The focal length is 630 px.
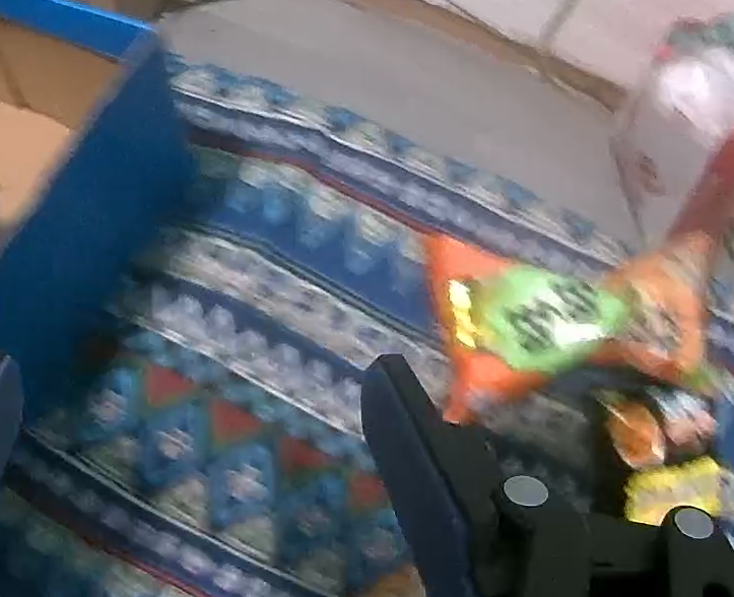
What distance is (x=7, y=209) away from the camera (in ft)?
0.999

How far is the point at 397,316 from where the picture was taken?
31.3 centimetres

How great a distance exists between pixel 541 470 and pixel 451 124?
61.9 centimetres

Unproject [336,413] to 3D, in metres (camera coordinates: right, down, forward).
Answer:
(-0.013, 0.054, 0.291)

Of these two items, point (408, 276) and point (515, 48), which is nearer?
point (408, 276)

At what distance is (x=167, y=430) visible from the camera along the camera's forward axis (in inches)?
10.36

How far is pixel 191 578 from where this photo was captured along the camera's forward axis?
0.816 feet

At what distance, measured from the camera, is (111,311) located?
0.927ft

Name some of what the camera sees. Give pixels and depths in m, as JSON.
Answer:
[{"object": "patterned tabletop", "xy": [246, 262], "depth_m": 0.295}, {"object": "green-and-orange packet", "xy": [560, 322], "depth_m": 0.265}]

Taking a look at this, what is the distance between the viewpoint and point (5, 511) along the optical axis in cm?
23.9

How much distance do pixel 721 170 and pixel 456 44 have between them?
0.451m

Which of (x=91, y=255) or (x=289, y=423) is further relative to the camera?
(x=289, y=423)

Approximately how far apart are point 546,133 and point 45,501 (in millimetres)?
794

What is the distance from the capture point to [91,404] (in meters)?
0.264

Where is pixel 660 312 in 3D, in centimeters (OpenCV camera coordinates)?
(13.6, 1.0, 26.5)

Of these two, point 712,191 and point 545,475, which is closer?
point 545,475

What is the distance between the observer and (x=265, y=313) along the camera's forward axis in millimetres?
290

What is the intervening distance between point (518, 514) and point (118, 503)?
219 mm
